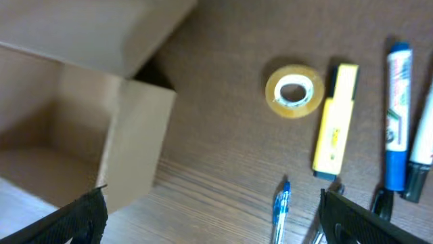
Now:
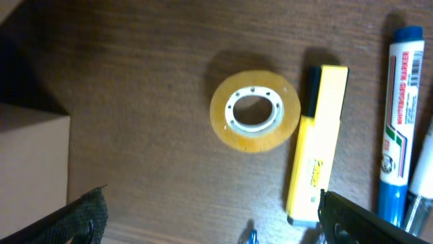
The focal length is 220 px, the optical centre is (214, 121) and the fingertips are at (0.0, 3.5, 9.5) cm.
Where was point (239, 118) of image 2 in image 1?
[283, 97]
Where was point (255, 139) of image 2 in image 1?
[293, 110]
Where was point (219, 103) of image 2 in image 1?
[271, 86]
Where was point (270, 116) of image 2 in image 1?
[304, 97]
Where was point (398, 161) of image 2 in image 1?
[397, 132]
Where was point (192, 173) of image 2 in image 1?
[248, 135]
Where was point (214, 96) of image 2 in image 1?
[268, 82]
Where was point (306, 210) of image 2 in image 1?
[327, 165]
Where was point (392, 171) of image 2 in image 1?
[394, 141]
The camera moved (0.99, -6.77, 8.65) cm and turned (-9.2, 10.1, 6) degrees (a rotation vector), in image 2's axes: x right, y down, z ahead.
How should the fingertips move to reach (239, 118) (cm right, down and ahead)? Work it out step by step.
Same point in image 1: (283, 97)
Lens distortion: small
Without the rotation = (283, 97) rotated by (9.2, -10.1, -6) degrees = (239, 57)
Parallax in y = 57 − 118 = -61 px
Pixels from centre = 57 − 121 = -64 px
Depth = (focal length × move down − pixels from centre × move ahead) / parallax = (220 × (-6.77) − (-64) × 8.65) / (-61) = (-1489.4 − (-553.6)) / (-61) = -935.8 / (-61) = 15.3 cm
Right of the camera = (x − centre x) × depth / focal length = (239 − 214) × 15.3 / 220 = 1.7 cm
Down from the camera = (y − centre y) × depth / focal length = (118 − 121) × 15.3 / 220 = -0.2 cm
Offset = (right, down, depth) − fingertips = (1.7, -0.2, 15.3) − (0.0, 3.5, 9.5) = (1.7, -3.7, 5.8) cm
Would the fingertips close on that exact spot? no
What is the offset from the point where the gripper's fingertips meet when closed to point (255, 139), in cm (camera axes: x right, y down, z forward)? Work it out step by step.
Same point in image 1: (293, 110)
Lens distortion: small
Without the rotation = (293, 110) rotated by (9.2, -10.1, -6) degrees = (249, 69)
Parallax in y = 69 − 139 = -70 px
Pixels from centre = 69 − 121 = -52 px
Depth = (focal length × move down − pixels from centre × move ahead) / parallax = (220 × (-6.77) − (-52) × 8.65) / (-70) = (-1489.4 − (-449.8)) / (-70) = -1039.6 / (-70) = 14.9 cm
Right of the camera = (x − centre x) × depth / focal length = (255 − 214) × 14.9 / 220 = 2.8 cm
Down from the camera = (y − centre y) × depth / focal length = (139 − 121) × 14.9 / 220 = 1.2 cm
Offset = (right, down, depth) − fingertips = (2.8, 1.2, 14.9) − (0.0, 3.5, 9.5) = (2.8, -2.3, 5.4) cm
Would the fingertips close on that exact spot? no
